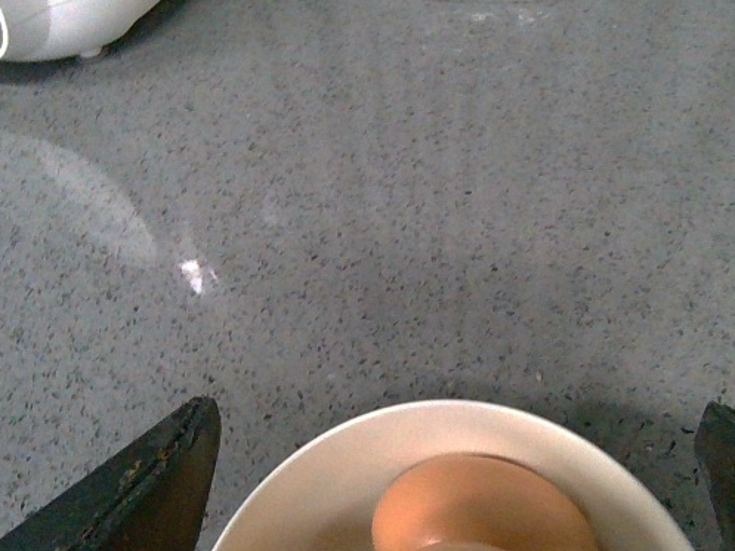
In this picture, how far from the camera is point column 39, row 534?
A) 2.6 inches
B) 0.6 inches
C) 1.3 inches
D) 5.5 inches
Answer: A) 2.6 inches
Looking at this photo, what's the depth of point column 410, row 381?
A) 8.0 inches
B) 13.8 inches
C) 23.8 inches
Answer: A) 8.0 inches
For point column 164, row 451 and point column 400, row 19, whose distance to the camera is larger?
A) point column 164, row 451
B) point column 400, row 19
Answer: B) point column 400, row 19
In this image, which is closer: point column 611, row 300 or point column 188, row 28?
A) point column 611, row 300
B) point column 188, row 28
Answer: A) point column 611, row 300
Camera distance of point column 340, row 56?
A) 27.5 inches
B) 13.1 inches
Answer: B) 13.1 inches
